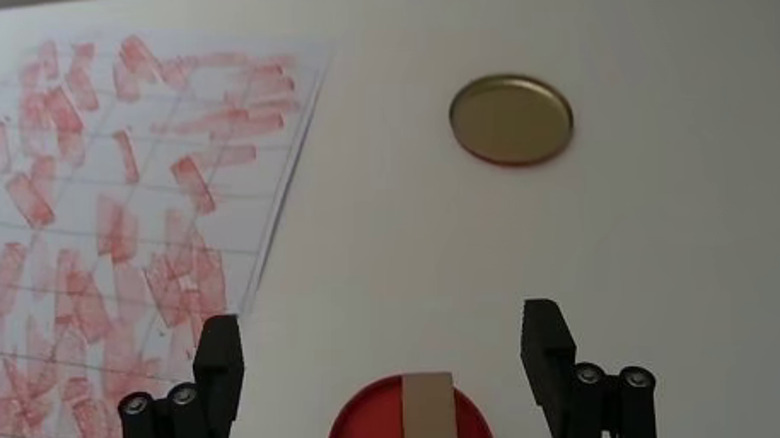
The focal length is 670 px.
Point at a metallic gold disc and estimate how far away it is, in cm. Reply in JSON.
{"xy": [509, 120], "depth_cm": 35.3}
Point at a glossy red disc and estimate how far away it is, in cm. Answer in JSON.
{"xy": [362, 423], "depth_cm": 25.5}
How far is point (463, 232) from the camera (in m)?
0.313
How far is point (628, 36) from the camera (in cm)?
39.2
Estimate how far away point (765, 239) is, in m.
0.298
